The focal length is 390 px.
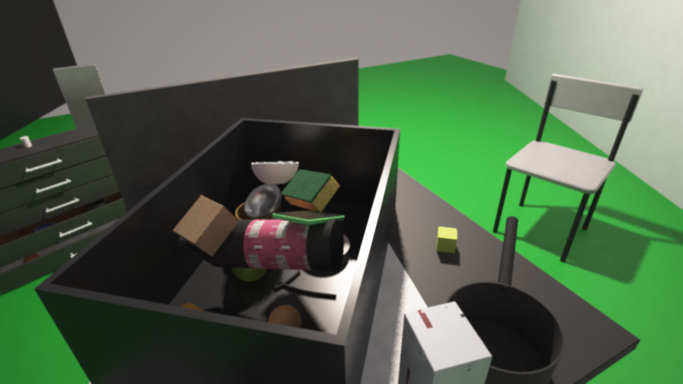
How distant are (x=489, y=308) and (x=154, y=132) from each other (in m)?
0.954

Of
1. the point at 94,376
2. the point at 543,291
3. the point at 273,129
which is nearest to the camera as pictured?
the point at 94,376

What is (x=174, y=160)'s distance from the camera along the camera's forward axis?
1.149 meters

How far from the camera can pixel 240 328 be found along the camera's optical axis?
436 millimetres

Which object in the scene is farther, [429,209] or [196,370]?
[429,209]

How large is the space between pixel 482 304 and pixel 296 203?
38.9cm

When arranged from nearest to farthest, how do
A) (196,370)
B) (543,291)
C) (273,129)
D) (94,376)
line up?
1. (196,370)
2. (94,376)
3. (543,291)
4. (273,129)

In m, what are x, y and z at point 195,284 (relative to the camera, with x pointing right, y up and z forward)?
(-0.297, -0.188, 0.792)

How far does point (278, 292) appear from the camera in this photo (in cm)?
76.8

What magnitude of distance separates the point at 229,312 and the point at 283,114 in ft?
2.287

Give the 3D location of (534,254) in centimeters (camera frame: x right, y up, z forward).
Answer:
(106.3, -34.6, 214.4)

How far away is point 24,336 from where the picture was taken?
5.744 ft

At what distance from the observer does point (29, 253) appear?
202.1cm

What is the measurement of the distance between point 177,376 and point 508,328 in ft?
1.761

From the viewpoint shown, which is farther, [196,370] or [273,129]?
[273,129]

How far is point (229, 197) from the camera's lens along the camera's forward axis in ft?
3.083

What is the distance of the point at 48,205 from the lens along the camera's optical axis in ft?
6.819

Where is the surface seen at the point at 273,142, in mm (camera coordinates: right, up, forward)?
(-173, 125, 990)

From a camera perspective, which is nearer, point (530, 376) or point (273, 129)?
point (530, 376)

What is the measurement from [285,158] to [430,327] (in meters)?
0.661

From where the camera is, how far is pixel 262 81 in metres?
1.162

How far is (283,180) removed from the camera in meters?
0.850

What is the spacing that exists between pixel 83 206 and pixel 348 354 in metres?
2.424
